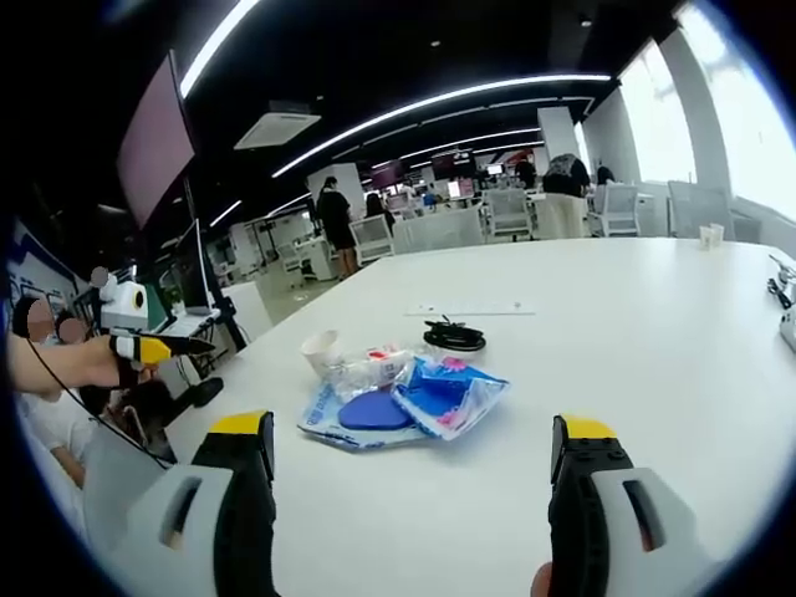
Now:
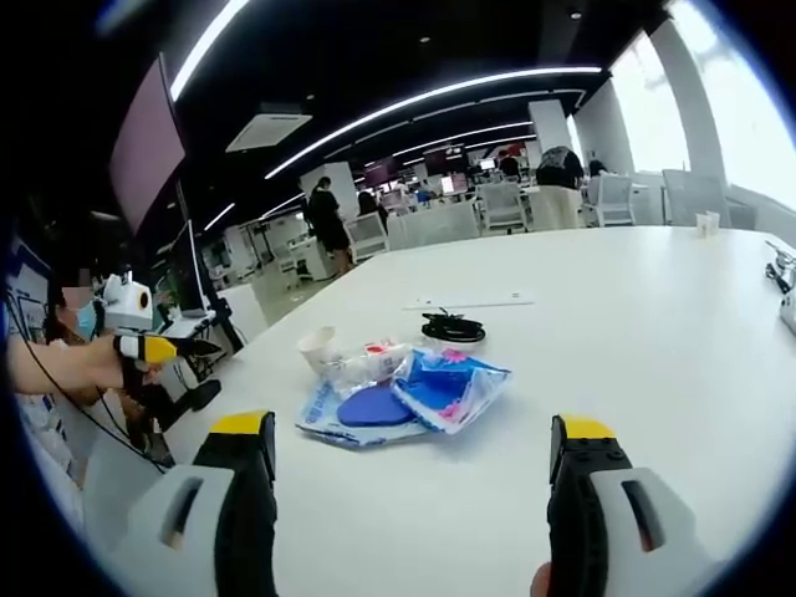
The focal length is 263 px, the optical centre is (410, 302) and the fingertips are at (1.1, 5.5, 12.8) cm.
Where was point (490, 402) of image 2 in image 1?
[487, 411]
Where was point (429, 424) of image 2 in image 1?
[427, 430]
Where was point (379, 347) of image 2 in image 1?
[381, 353]
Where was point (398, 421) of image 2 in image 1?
[397, 425]
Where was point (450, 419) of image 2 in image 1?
[448, 426]
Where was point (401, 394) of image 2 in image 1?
[401, 400]
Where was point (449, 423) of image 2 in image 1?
[446, 430]
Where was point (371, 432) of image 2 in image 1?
[370, 435]
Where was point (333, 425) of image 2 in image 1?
[334, 428]
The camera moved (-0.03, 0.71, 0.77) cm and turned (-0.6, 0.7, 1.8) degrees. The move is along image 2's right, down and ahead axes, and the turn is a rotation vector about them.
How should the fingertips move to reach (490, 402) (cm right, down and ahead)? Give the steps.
In image 1: (487, 411)
Lens distortion: small
Corrected for the turn = (487, 411) rotated by (0.6, -0.7, -1.8) degrees = (487, 405)
Parallax in x = 487 - 490 = -3 px, too small to triangulate
Depth by eye: about 24.9 cm
Right of the camera: about 8.3 cm
Down from the camera: about 10.4 cm
Offset = (right, down, depth) - fingertips = (8.3, 10.4, 24.9) - (1.1, 5.5, 12.8) = (7.2, 4.9, 12.1) cm
Between the fingers? no
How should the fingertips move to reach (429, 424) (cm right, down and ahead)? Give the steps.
In image 1: (427, 430)
Lens distortion: small
Corrected for the turn = (427, 430) rotated by (0.6, -0.7, -1.8) degrees = (428, 426)
Parallax in y = 426 - 424 = 2 px, too small to triangulate
Depth by eye: about 25.9 cm
Right of the camera: about 2.1 cm
Down from the camera: about 13.1 cm
Offset = (right, down, depth) - fingertips = (2.1, 13.1, 25.9) - (1.1, 5.5, 12.8) = (1.0, 7.6, 13.1) cm
Between the fingers? no
